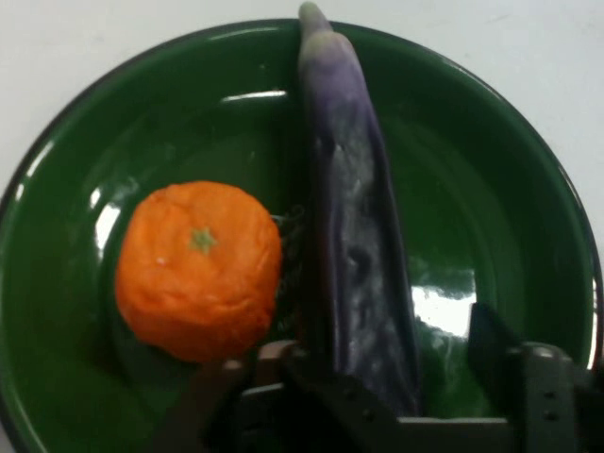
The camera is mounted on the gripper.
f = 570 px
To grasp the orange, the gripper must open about 55 millimetres.
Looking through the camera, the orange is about 182 millimetres away.
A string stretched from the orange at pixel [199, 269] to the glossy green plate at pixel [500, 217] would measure 132 millimetres.
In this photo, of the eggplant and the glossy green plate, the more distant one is the glossy green plate.
